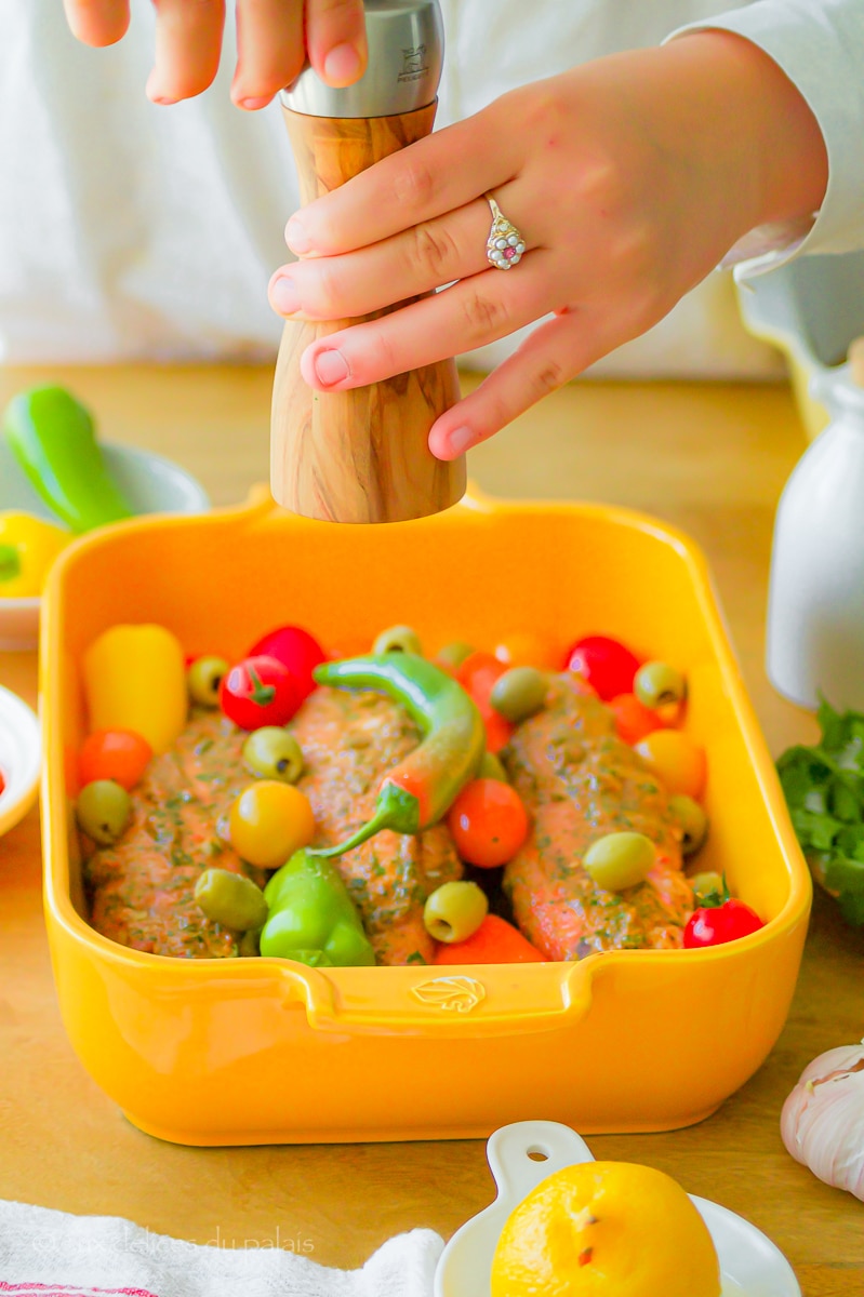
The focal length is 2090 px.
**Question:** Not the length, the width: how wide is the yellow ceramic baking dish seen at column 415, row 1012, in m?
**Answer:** 0.260 metres

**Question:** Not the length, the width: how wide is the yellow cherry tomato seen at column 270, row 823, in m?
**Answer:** 0.029 metres

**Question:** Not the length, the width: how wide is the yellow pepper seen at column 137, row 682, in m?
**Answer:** 0.039 metres

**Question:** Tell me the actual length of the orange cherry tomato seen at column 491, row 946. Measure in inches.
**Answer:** 1.3 inches

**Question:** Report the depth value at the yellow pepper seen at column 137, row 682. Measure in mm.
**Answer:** 775 millimetres

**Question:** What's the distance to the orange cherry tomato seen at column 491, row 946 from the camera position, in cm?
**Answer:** 67.9 centimetres

